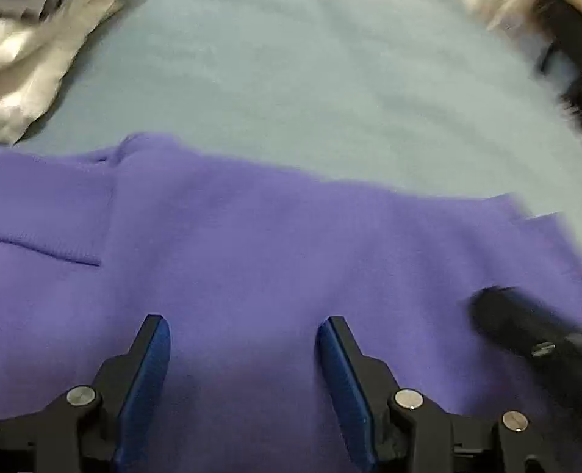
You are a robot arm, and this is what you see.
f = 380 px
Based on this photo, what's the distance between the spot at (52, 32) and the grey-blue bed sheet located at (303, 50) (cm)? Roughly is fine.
21
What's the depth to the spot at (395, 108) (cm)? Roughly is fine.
30
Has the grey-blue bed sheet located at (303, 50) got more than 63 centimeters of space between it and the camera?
No.
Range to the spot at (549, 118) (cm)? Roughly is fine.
47
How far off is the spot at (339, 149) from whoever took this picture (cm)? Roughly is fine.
25
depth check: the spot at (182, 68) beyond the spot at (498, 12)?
No.
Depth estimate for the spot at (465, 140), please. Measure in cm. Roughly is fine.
32
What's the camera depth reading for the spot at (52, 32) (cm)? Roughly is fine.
18
